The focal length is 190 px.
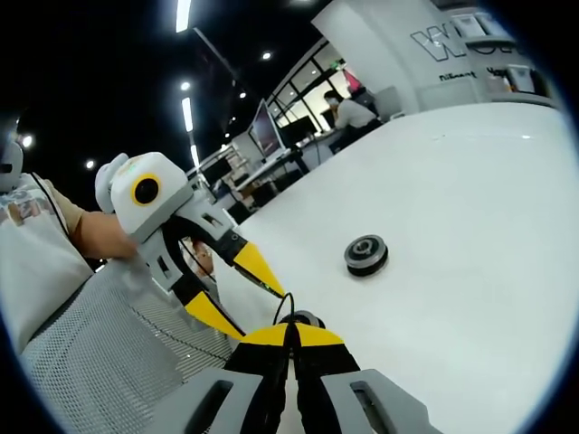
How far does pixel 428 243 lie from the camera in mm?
148

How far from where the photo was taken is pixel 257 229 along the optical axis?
0.471m

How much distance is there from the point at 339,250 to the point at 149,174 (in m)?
0.212

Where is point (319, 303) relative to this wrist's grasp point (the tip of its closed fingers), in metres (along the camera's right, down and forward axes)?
(0.023, 0.009, 0.046)

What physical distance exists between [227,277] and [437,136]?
57.7 cm

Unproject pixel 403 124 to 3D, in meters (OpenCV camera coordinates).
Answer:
(0.486, -0.460, 0.641)

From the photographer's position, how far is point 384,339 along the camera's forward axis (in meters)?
0.107

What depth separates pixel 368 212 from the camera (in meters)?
0.255

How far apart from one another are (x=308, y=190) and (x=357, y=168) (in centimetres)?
14.6

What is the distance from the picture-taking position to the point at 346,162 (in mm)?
551

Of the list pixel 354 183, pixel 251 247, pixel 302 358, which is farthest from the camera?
pixel 354 183

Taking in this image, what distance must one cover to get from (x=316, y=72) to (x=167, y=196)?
11.936ft

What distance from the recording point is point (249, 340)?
7.8 centimetres

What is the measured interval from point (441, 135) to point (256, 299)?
54.2 cm

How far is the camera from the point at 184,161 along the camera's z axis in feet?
12.371

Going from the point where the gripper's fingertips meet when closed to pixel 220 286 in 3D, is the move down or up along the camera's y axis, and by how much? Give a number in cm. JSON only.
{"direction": "down", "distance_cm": 4.1}

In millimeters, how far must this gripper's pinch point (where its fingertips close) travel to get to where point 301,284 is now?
85

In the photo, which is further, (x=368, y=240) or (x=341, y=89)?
(x=341, y=89)

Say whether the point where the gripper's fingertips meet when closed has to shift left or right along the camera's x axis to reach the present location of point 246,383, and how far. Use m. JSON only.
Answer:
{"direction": "left", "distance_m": 0.019}

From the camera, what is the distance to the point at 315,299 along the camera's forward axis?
17.8 centimetres

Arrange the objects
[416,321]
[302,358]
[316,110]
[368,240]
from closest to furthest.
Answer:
[302,358] < [416,321] < [368,240] < [316,110]

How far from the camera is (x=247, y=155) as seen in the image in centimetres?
436.6

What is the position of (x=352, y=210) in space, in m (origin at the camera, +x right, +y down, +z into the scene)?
(0.094, -0.030, 0.285)

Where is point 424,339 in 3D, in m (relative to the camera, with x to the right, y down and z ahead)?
(0.087, 0.072, 0.087)

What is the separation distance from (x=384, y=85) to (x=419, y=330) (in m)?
2.344

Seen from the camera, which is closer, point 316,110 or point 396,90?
point 396,90

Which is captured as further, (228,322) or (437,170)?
(437,170)
